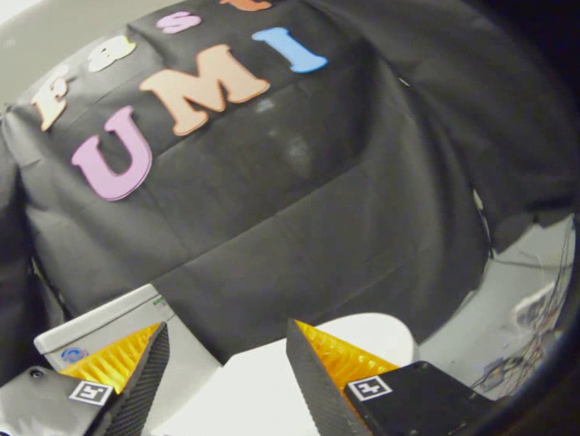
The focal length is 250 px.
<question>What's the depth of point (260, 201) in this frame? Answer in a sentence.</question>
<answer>It's roughly 26.9 in from the lens.</answer>
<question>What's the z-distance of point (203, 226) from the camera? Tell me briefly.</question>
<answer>Roughly 26.5 in from the viewpoint.</answer>
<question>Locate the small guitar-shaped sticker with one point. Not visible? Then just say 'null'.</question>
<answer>null</answer>
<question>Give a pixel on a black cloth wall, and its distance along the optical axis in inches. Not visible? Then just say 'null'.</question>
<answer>(272, 211), 27.0 in</answer>
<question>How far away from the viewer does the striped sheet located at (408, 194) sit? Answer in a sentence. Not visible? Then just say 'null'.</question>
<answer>null</answer>
